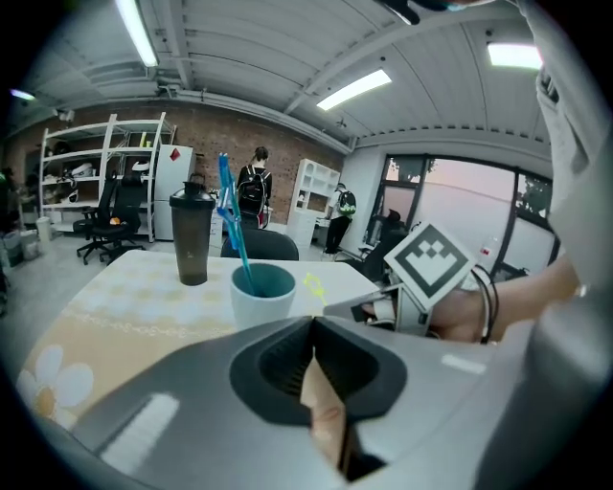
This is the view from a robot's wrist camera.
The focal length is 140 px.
Between the spot at pixel (369, 172) and the cup @ (261, 292), the more distant from the lens is the spot at pixel (369, 172).
As the crow flies, the cup @ (261, 292) to the spot at pixel (318, 199) is 3.46 m.
The 3D distance between the spot at pixel (219, 306) and the spot at pixel (183, 211) comes to 0.19 m.
Between the spot at pixel (357, 199) and the spot at pixel (319, 298), the nearer to the camera turns out to be the spot at pixel (319, 298).
Relative to the camera, the spot at pixel (183, 211) sits at a depth of 0.20 m.
In this image, the depth of the spot at pixel (333, 134) is roughly 3.11 m.
The actual distance between the spot at pixel (357, 199) and the spot at pixel (319, 298) is close to 3.29 m.
The distance from the camera to the spot at pixel (318, 199) is 3.44 m.
